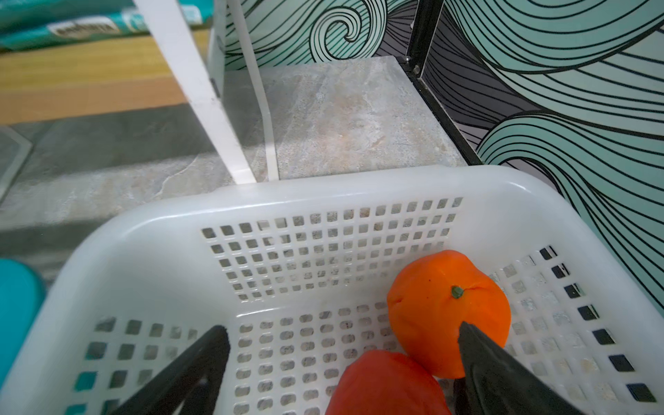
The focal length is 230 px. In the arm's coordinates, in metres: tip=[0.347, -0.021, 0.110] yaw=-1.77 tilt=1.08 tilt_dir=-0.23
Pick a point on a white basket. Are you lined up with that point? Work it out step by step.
White basket: at (323, 201)
Where the gripper would land if lowered straight down: (331, 356)
Gap right in the picture ~ -0.007 m
Gap up in the picture ~ 0.065 m
Picture right, in the arm's axes = (cos(yaw), sin(yaw)) = (cos(-1.77), sin(-1.77)) = (-0.198, -0.980)
Picture up, in the arm's axes = (-sin(yaw), cos(yaw)) = (0.980, -0.198)
Move = gap right * picture right + gap up * picture up = -0.007 * (-0.198, -0.980) + 0.065 * (0.980, -0.198) = (0.065, -0.006) m
New position = tip + move = (0.347, -0.021) + (0.065, -0.006) = (0.412, -0.027) m
Distance to move = sqrt(0.065**2 + (-0.006)**2) = 0.065 m
Lined up (within 0.02 m)? 0.065 >= 0.02, so no
